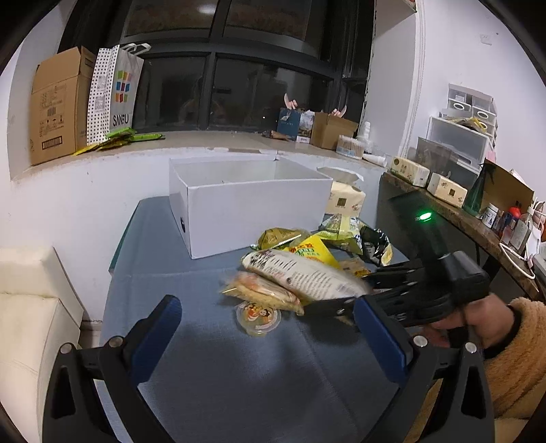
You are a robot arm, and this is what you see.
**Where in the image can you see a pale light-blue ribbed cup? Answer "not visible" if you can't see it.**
not visible

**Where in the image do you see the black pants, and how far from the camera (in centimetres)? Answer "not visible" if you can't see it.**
not visible

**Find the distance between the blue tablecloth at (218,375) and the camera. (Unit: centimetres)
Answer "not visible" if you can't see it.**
about 17.5cm

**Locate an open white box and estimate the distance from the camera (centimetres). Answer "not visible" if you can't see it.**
(252,201), 32.4cm

